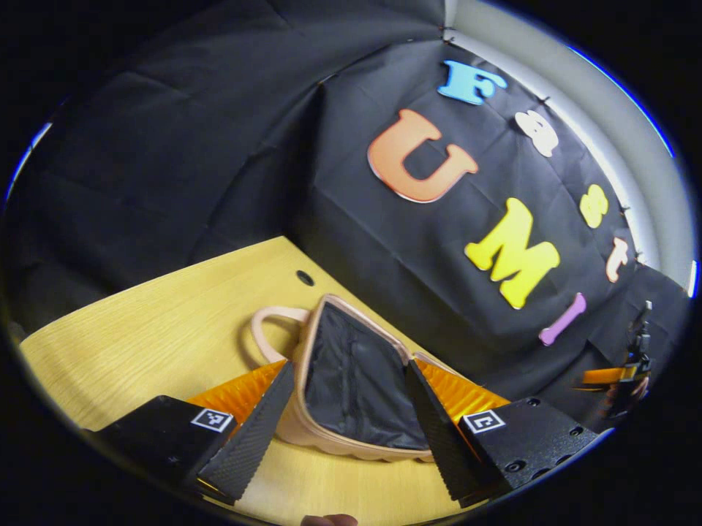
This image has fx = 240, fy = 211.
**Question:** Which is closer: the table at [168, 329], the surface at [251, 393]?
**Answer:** surface at [251, 393]

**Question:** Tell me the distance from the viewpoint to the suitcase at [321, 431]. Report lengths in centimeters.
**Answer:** 13.4

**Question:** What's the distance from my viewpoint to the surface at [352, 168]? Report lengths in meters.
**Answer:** 0.592

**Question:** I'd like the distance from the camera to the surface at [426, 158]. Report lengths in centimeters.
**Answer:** 58.6

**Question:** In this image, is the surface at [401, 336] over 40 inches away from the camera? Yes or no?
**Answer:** No

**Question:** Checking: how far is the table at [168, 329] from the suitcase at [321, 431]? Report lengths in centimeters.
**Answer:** 17.9

